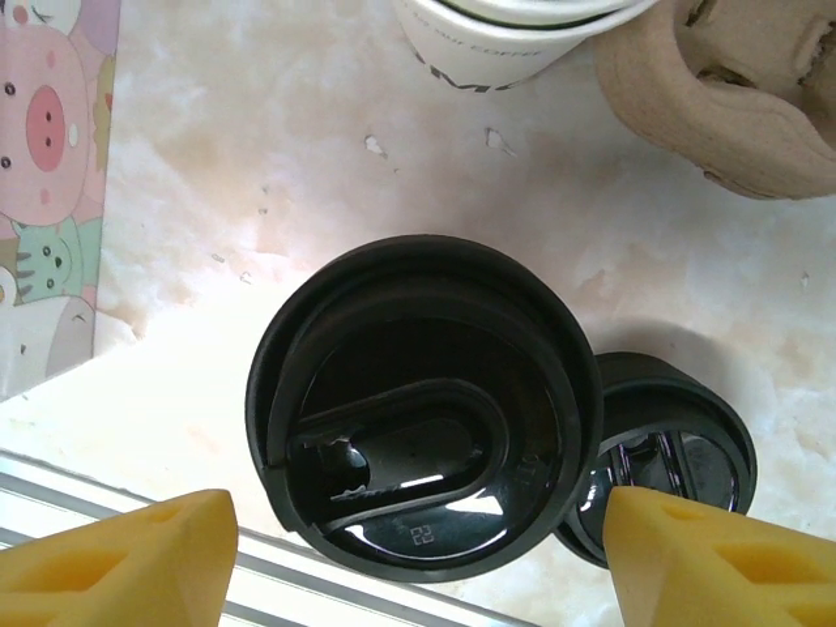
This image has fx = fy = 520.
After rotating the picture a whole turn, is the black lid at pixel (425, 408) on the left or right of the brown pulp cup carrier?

Left.

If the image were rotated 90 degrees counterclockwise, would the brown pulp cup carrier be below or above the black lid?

Above.

